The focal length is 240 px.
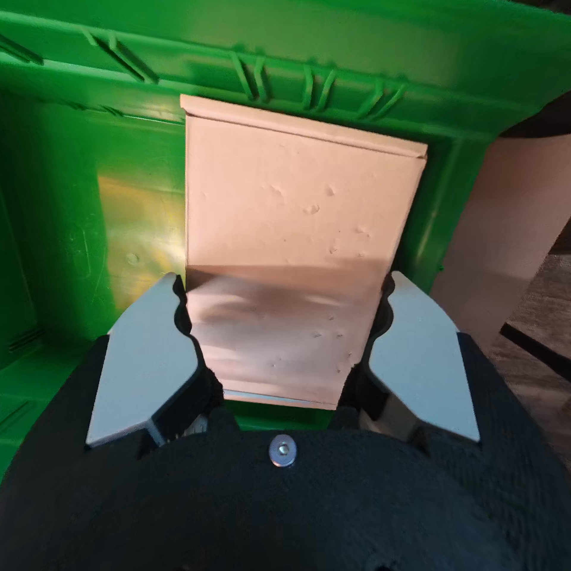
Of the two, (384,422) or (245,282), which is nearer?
(384,422)

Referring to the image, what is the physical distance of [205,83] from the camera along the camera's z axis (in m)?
0.090

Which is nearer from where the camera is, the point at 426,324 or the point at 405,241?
the point at 426,324

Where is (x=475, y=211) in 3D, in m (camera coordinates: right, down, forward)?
(0.128, -0.050, 0.161)

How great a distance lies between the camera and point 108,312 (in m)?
0.194

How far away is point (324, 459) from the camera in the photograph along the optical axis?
0.048 m

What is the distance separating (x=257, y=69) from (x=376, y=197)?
6.6cm

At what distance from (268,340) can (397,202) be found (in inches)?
3.83

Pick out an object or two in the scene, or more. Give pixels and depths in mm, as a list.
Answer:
- closed tan cardboard mailer box [296,216]: 111 mm
- green bin [77,185]: 159 mm

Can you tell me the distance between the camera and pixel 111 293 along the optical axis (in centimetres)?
18.8

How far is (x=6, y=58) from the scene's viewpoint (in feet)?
0.301

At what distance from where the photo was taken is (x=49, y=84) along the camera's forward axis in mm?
109

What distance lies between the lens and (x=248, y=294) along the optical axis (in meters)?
0.127

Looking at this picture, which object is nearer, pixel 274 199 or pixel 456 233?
pixel 274 199

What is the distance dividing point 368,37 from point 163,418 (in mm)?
108

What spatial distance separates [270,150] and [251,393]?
138 millimetres

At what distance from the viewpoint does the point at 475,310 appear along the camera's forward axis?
7.38 inches

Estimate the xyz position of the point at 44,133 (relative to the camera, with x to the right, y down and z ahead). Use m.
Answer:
(-0.149, -0.093, 0.148)
